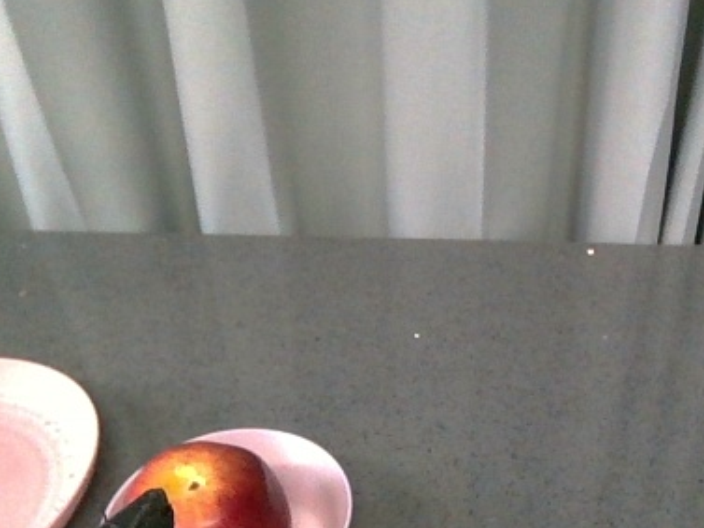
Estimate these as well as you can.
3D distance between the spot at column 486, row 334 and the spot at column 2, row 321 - 389 millimetres
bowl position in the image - column 310, row 506
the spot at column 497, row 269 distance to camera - 667 millimetres
